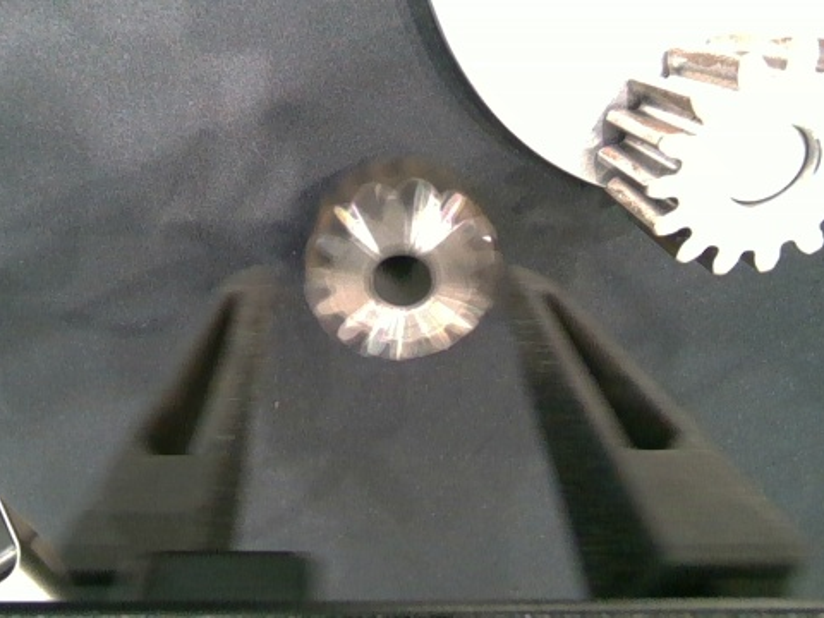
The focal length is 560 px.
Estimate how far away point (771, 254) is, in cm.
10.6
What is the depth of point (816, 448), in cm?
17.2
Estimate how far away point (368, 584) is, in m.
0.214
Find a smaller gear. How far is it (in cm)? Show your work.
Position in the image: (402, 280)
Edge pixels: (306, 269), (495, 269)
Size in the image = 495 - 306 = 189 px
Actual size ~ 3.9 cm
Distance from the camera = focal length * actual size / size in the image = 560 * 3.9 / 189 = 11.6 cm
